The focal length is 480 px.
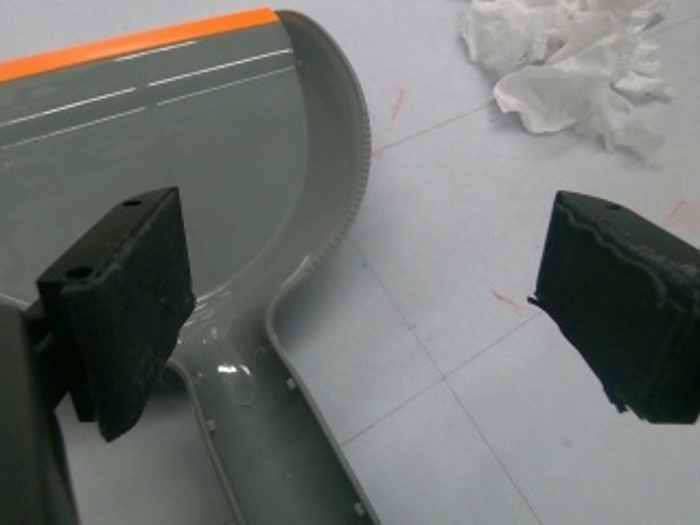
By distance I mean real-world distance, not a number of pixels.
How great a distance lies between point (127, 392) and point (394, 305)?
11.1cm

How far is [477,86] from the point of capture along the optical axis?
232 mm

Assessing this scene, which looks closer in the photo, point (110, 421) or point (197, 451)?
point (110, 421)

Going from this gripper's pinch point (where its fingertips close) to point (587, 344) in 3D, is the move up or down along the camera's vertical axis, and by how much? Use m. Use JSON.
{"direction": "down", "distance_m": 0.020}

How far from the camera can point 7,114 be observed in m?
0.176

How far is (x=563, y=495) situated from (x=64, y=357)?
155 mm

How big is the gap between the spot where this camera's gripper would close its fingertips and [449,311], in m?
0.081

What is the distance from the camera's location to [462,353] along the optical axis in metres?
0.171

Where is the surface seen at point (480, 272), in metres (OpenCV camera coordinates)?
(0.051, 0.004, 0.187)

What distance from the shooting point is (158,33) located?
20.4 centimetres

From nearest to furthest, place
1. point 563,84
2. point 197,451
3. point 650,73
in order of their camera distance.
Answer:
point 197,451 → point 563,84 → point 650,73

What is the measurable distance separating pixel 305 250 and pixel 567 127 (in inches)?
5.75

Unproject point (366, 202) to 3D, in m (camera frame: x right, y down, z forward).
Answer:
(0.006, -0.024, 0.192)

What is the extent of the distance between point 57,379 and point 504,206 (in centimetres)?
17.6

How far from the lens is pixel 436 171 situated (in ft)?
0.669

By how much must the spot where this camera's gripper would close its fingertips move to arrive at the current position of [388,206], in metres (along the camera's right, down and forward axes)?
(0.014, -0.018, 0.084)

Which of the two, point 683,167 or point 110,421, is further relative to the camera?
point 683,167

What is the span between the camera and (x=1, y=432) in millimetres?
51

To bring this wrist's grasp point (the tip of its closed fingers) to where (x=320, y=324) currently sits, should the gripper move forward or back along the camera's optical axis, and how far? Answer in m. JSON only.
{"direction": "forward", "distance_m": 0.058}

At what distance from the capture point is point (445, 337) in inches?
6.78

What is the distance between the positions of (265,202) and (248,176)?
0.014m

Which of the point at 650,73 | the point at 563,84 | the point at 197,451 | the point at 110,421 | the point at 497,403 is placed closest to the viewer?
the point at 110,421

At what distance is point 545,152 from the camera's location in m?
0.220

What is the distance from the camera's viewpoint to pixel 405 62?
22.9cm

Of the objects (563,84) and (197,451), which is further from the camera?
(563,84)

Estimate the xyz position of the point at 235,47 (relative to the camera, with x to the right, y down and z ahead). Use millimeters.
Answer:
(-52, -97, 211)

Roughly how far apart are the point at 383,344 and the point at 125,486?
91mm
